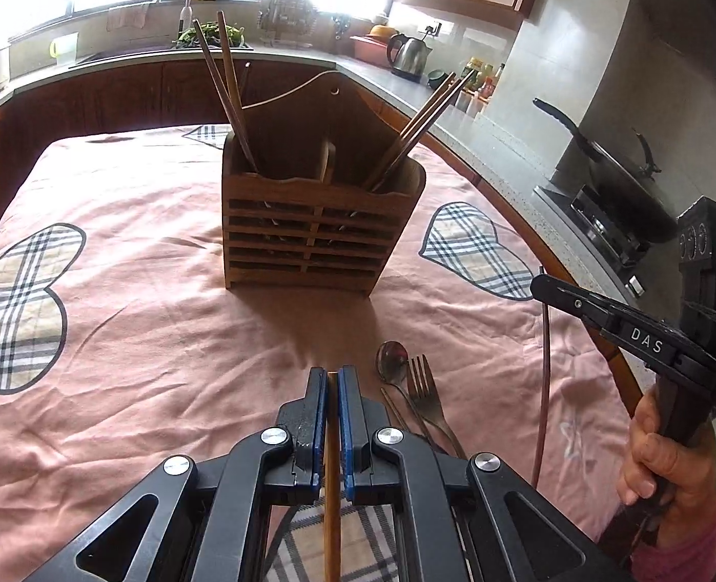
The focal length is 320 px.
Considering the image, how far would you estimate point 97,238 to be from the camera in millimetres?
247

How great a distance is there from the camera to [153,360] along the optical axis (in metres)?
0.198

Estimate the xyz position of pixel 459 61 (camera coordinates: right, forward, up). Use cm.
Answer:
(51.5, 116.2, 108.8)

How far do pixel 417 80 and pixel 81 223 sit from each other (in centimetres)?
152.1

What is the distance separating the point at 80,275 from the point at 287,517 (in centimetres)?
27.9

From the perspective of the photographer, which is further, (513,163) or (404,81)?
(404,81)

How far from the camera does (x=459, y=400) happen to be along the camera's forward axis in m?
0.264

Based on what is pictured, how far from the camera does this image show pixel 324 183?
211 millimetres

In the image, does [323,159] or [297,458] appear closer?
[297,458]

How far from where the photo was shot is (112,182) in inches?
12.20

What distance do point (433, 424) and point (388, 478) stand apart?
0.195m

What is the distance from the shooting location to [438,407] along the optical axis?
9.98 inches

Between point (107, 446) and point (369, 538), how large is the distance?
7.46 inches

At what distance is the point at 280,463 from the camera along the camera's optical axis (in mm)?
69

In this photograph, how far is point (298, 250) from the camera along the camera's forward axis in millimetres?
253

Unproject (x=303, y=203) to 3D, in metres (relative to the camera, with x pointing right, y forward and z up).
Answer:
(-0.038, 0.220, 0.063)

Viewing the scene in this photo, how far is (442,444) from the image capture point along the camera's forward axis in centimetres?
23.2

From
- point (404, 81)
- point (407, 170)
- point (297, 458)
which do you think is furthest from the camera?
point (404, 81)

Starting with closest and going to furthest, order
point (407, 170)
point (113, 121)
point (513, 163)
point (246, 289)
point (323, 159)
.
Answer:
1. point (323, 159)
2. point (407, 170)
3. point (246, 289)
4. point (513, 163)
5. point (113, 121)

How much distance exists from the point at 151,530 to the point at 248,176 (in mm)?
203

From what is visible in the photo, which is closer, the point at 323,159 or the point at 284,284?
the point at 323,159

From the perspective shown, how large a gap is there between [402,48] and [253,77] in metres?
0.718

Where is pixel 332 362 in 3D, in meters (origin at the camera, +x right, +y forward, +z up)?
(-0.020, 0.253, -0.058)
